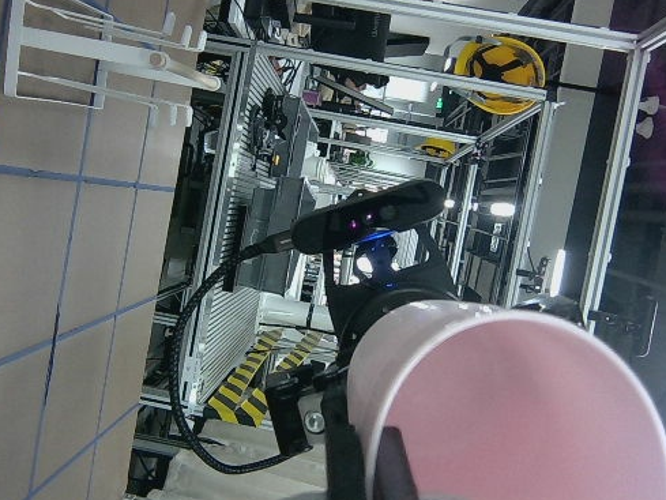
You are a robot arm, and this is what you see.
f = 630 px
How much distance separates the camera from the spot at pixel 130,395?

135.4cm

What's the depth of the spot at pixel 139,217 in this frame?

119.2cm

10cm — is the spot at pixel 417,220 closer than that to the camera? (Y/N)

N

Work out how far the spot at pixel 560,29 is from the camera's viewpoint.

140.0cm

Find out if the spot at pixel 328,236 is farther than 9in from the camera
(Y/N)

Y

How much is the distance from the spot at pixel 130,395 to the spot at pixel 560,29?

123.5cm

